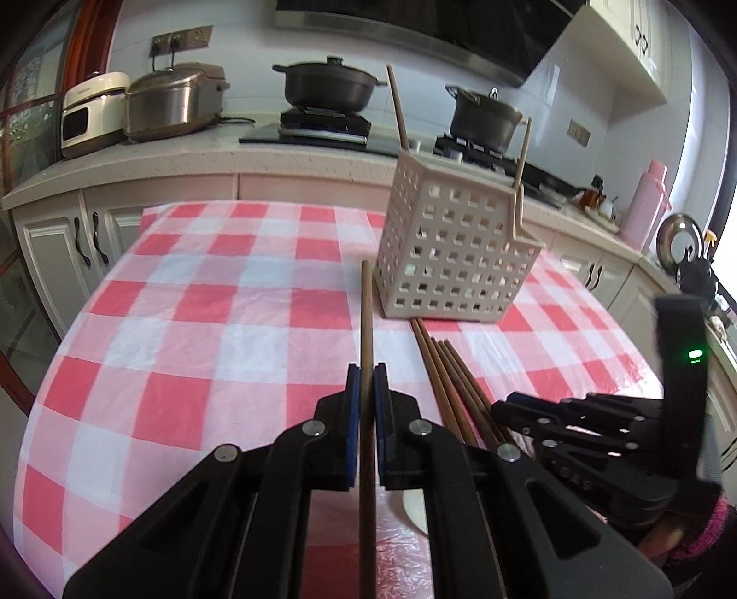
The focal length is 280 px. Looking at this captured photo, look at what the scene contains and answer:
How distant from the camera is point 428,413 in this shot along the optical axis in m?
0.20

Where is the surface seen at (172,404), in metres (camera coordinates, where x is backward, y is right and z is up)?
(-0.156, -0.136, -0.070)

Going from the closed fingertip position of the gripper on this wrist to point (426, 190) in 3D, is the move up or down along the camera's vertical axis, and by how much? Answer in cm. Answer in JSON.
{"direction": "up", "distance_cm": 11.6}

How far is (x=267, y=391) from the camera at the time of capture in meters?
0.19

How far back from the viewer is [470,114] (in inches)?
24.31

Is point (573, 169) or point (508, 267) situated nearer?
point (508, 267)

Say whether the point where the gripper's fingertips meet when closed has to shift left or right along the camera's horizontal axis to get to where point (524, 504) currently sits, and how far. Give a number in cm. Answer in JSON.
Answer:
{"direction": "right", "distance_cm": 3.4}

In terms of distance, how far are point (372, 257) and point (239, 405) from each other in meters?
0.25

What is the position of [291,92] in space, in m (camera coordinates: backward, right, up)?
(-0.519, -0.180, 0.498)

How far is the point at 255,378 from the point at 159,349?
0.09m

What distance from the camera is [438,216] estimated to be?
20.6cm

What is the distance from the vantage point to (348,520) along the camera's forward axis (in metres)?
0.13

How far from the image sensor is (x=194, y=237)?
1.069 ft

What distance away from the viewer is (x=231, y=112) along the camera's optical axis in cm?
74.8

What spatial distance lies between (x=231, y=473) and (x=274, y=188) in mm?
468

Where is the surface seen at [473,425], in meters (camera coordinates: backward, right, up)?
(-0.193, 0.081, -0.094)

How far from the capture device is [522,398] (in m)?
0.18

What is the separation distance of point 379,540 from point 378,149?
0.62 m

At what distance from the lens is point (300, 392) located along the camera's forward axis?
0.629 ft

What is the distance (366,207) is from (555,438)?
0.46m

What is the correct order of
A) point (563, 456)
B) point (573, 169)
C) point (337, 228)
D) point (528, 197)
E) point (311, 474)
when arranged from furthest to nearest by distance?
point (573, 169)
point (528, 197)
point (337, 228)
point (563, 456)
point (311, 474)

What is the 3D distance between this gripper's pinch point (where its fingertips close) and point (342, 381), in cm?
8.3

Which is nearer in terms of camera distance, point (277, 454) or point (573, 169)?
point (277, 454)

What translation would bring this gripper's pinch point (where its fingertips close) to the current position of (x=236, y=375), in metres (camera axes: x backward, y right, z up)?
(-0.059, -0.097, -0.018)

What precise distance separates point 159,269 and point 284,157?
0.26 metres

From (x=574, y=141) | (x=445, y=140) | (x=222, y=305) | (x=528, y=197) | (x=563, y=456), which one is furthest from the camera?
(x=574, y=141)

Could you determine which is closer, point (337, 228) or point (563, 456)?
point (563, 456)
